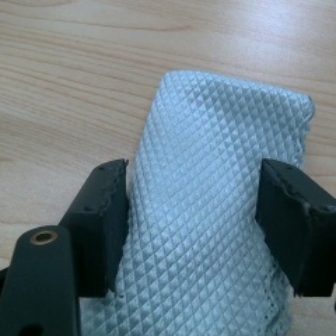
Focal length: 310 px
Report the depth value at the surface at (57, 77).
0.138 m
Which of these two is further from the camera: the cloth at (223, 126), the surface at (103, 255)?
the cloth at (223, 126)
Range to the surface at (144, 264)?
0.083 m
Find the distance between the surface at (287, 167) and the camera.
0.084 m
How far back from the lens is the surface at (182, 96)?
0.102 m
